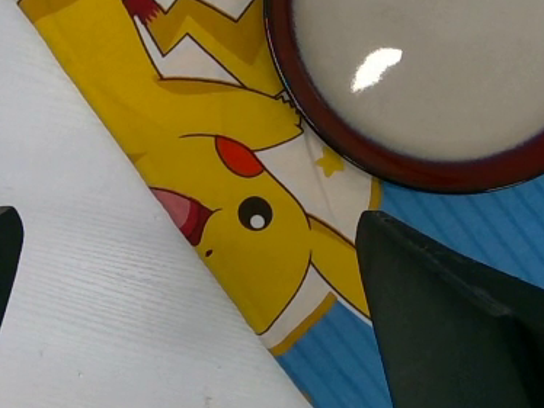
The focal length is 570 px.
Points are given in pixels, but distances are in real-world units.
**How far does the spot at pixel (83, 228) sit from the spot at pixel (208, 370)? Answer in a sentence.**
A straight line from the spot at pixel (208, 370) to the spot at pixel (83, 228) would be 10.8 cm long.

**The spot at pixel (432, 108) is how far from the camera? Answer in a sentence.**
The spot at pixel (432, 108) appears at a camera distance of 31.6 cm.

**Range to the spot at pixel (208, 370)? Answer in a sentence.**
In this image, the depth of the spot at pixel (208, 370) is roughly 33.1 cm.

**The spot at pixel (105, 283) is how far from the camera? Answer in a sentence.**
The distance from the camera to the spot at pixel (105, 283) is 32.0 cm.

**Given 62 cm, is the spot at pixel (83, 228) nearer the camera than that? Yes or no?**
yes

**For this image, determine the depth of the spot at pixel (220, 317). Answer in a sentence.**
The spot at pixel (220, 317) has a depth from the camera of 32.8 cm.

